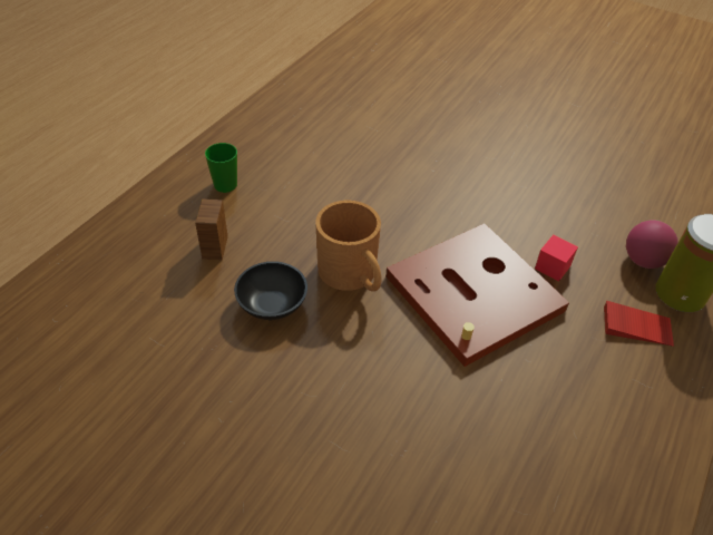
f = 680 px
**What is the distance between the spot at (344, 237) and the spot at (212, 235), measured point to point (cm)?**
Approx. 17.9 centimetres

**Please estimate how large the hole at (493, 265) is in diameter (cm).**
Approx. 3.2 centimetres

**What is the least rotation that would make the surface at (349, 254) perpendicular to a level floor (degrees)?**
Approx. 1°

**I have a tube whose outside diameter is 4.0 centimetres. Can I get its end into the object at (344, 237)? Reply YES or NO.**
YES

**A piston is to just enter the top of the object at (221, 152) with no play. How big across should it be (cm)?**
Approx. 4.4 centimetres

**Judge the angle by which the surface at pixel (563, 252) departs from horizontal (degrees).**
Approx. 1°

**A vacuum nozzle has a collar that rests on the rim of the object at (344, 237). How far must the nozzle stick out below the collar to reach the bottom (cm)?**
Approx. 8.3 centimetres

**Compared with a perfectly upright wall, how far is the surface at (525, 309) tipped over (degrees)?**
Approx. 90°

